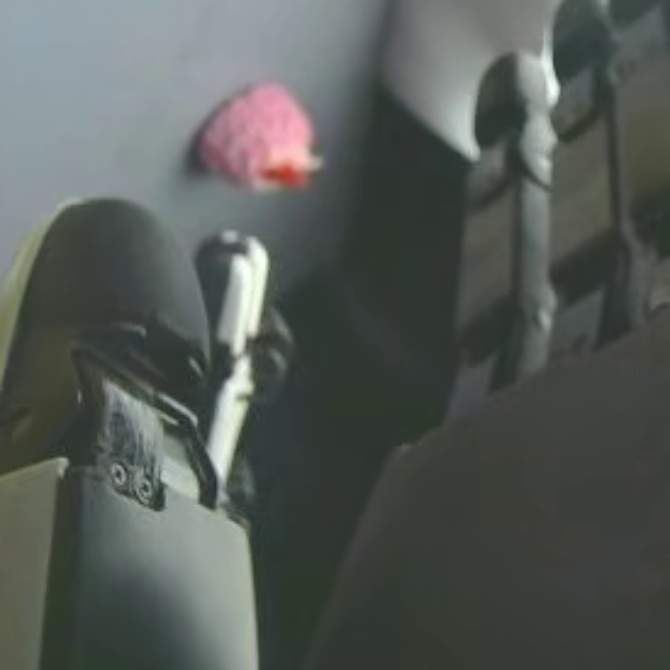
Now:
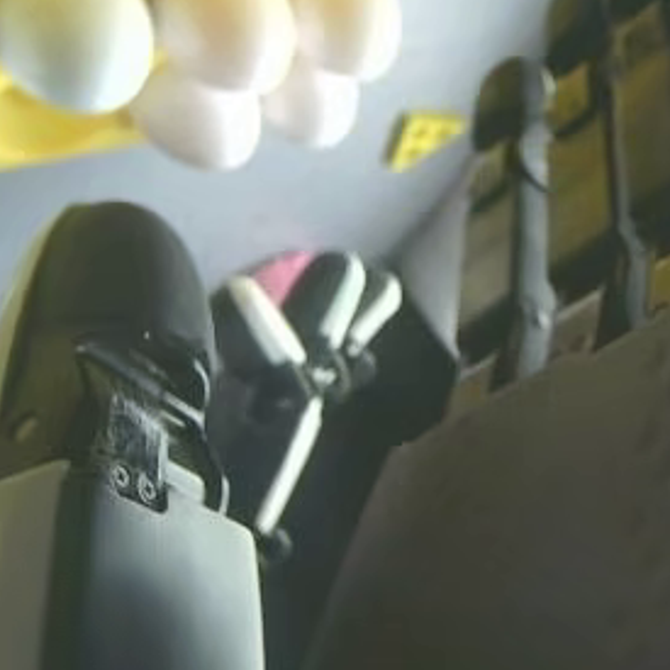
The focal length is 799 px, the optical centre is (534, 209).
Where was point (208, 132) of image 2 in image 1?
out of view
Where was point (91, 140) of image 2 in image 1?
out of view
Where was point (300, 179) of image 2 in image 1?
[206, 0]
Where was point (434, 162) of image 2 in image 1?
out of view
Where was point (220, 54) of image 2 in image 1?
out of view
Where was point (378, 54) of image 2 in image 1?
out of view
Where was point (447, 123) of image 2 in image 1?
out of view
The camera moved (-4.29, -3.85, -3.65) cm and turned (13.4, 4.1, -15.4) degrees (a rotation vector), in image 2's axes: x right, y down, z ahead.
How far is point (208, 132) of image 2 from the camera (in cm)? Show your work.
Same point in image 1: out of view, so can't triangulate
Depth: about 27.4 cm
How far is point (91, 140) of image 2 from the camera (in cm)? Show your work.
Same point in image 1: out of view, so can't triangulate
Depth: about 27.9 cm
